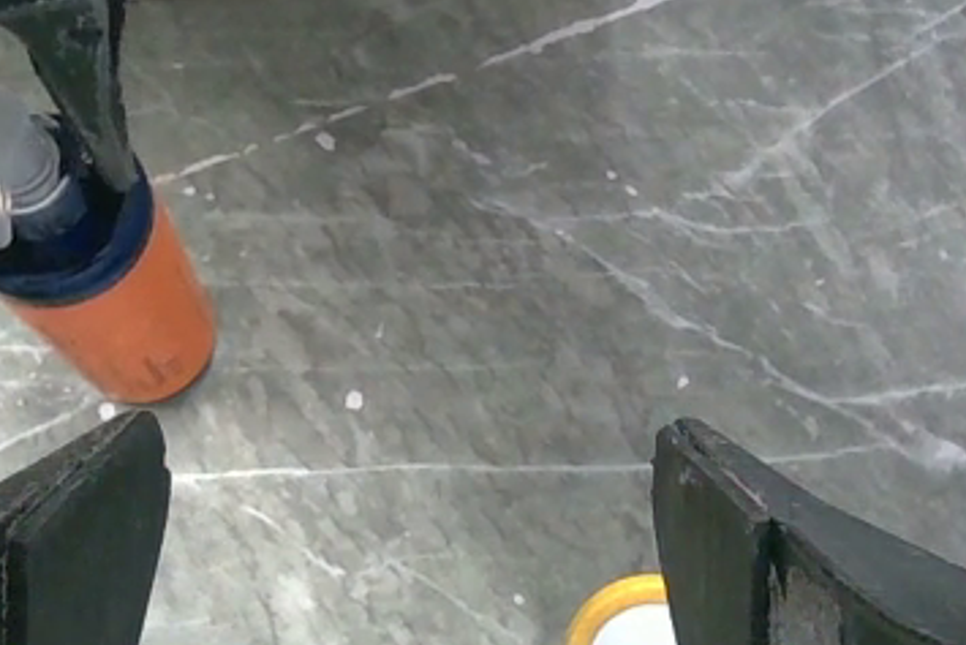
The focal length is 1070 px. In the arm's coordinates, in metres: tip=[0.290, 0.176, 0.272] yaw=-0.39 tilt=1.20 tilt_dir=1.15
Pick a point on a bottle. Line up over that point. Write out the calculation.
Bottle: at (118, 289)
Spot straight below the gripper: (399, 573)
Error right in the image: about -0.082 m
Error up in the image: about 0.069 m
Image right, in the arm's axes = (cos(yaw), sin(yaw)) = (cos(-0.39), sin(-0.39)) = (0.925, -0.380)
Image up, in the arm's axes = (-sin(yaw), cos(yaw)) = (0.380, 0.925)
Move = error right * image right + error up * image up = -0.082 * (0.925, -0.380) + 0.069 * (0.380, 0.925) = (-0.050, 0.095) m
New position = tip + move = (0.290, 0.176) + (-0.050, 0.095) = (0.240, 0.271) m
Length of the move = sqrt((-0.050)^2 + 0.095^2) = 0.107 m
Lined up before moving (within 0.02 m)? 0.107 >= 0.02, so no
